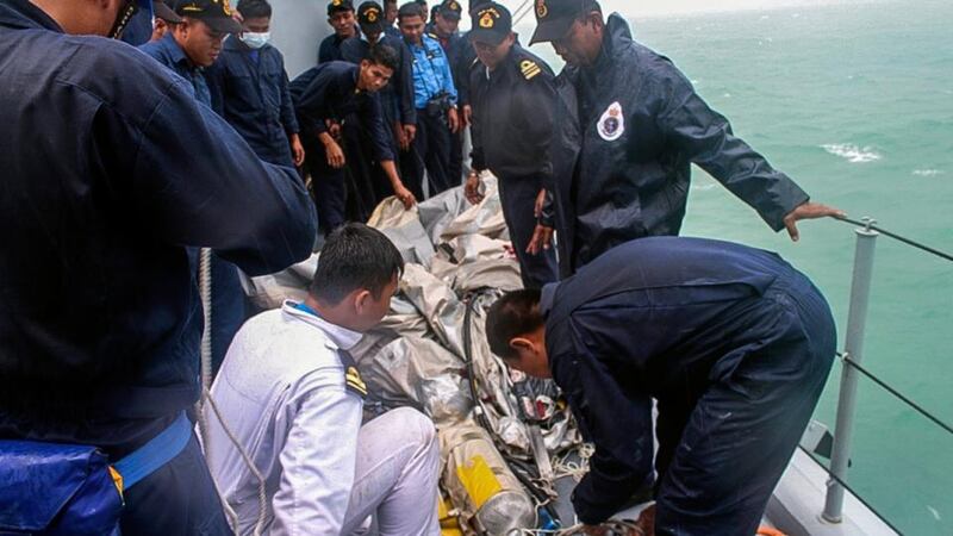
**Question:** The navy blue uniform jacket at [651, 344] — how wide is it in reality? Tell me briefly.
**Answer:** Just about 0.65 m.

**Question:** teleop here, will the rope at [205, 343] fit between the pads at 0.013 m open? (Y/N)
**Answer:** N.

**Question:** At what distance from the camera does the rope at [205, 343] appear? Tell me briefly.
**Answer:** 2.45 m.

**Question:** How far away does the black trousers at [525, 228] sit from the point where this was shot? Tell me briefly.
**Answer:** Estimated at 4.73 m.

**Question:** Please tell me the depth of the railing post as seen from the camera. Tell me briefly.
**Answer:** Somewhere near 3.03 m.

